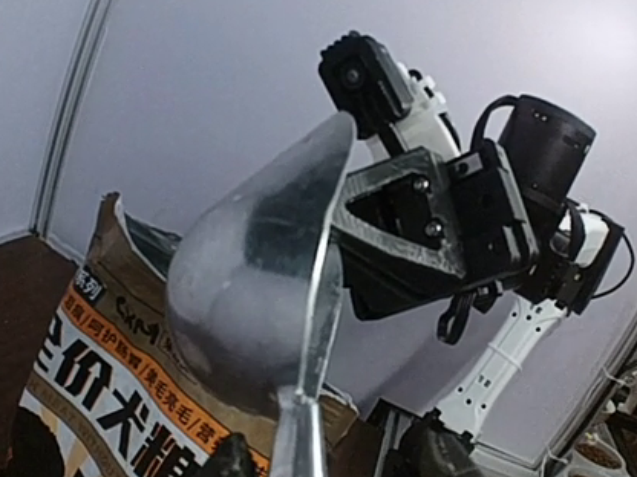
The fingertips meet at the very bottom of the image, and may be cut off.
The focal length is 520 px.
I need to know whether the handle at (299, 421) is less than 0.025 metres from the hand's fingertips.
Yes
